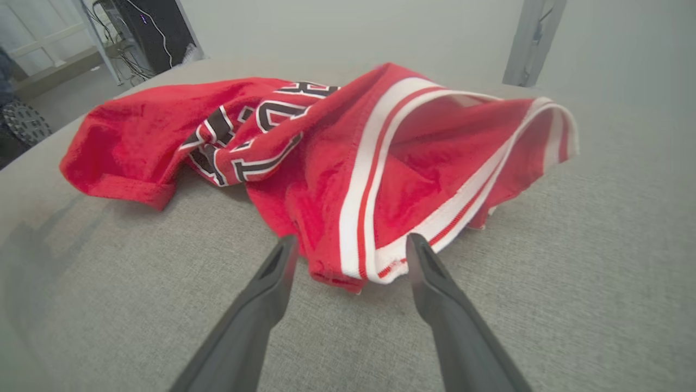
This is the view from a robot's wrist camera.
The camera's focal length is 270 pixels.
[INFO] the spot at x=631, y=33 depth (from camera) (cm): 42.3
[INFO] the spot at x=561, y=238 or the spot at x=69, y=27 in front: spot at x=561, y=238
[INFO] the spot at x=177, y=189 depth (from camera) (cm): 24.7
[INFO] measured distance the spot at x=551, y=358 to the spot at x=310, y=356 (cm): 12.3
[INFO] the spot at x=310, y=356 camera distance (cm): 14.9
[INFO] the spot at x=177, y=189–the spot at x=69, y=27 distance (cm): 297.1
